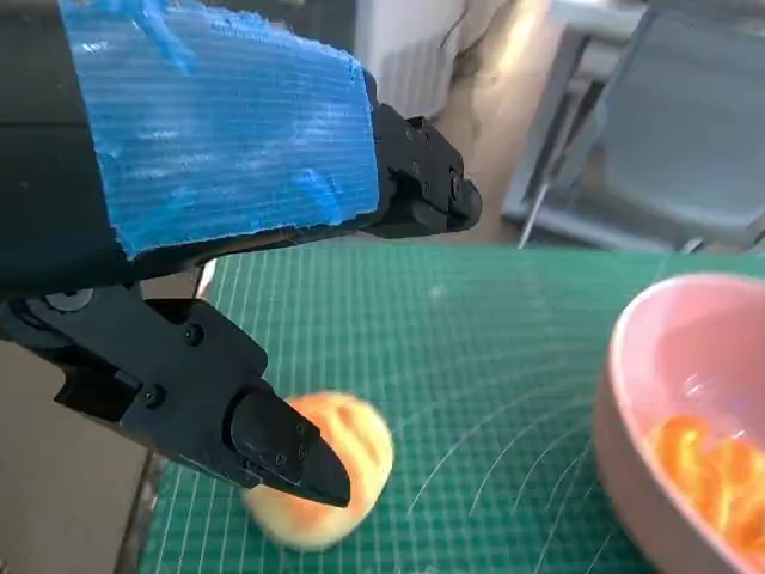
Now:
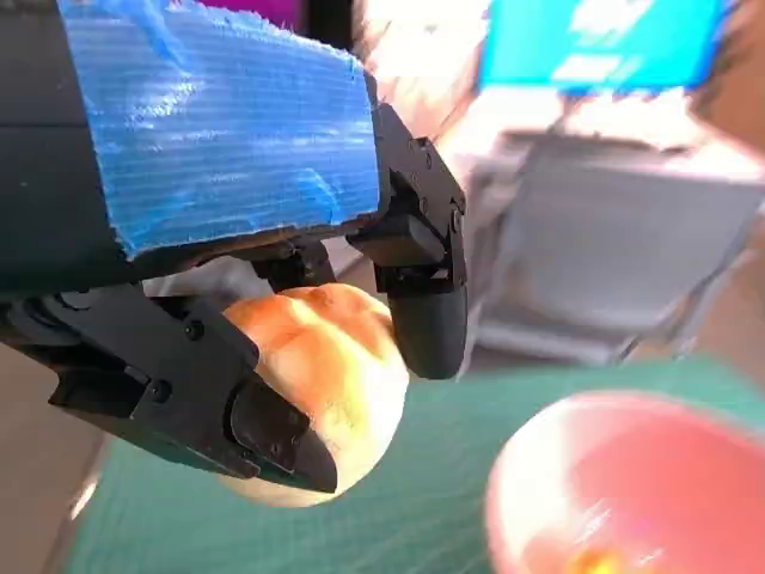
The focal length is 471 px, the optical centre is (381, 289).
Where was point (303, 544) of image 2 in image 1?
[394, 378]
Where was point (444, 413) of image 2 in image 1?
[529, 279]
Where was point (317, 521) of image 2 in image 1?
[406, 361]
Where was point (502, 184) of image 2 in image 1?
[607, 44]
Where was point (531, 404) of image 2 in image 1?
[618, 282]
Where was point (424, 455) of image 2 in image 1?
[509, 315]
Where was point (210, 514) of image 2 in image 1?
[307, 342]
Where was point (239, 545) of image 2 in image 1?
[335, 372]
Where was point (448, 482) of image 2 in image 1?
[531, 342]
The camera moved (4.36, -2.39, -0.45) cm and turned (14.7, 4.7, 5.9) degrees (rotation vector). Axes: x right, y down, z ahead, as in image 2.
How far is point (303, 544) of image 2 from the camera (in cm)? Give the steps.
Same point in image 1: (394, 378)
Lens distortion: small
Without the rotation = (394, 378) rotated by (-14.7, -4.7, -5.9) degrees = (371, 513)
Disparity in x = 371 - 303 = 68 px
Pixels from centre = 371 - 381 = -10 px
Depth = (focal length * move right - pixels from centre * move ahead) / disparity = (471 * 4.36 - (-10) * (-0.45)) / 68 = (2053.56 - 4.5) / 68 = 2049.06 / 68 = 30.1 cm
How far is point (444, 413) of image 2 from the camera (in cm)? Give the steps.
Same point in image 1: (529, 279)
Lens distortion: small
Without the rotation = (529, 279) rotated by (-14.7, -4.7, -5.9) degrees = (495, 387)
Disparity in x = 495 - 444 = 51 px
Pixels from centre = 495 - 381 = 114 px
Depth = (focal length * move right - pixels from centre * move ahead) / disparity = (471 * 4.36 - 114 * (-0.45)) / 51 = (2053.56 - (-51.3)) / 51 = 2104.86 / 51 = 41.3 cm
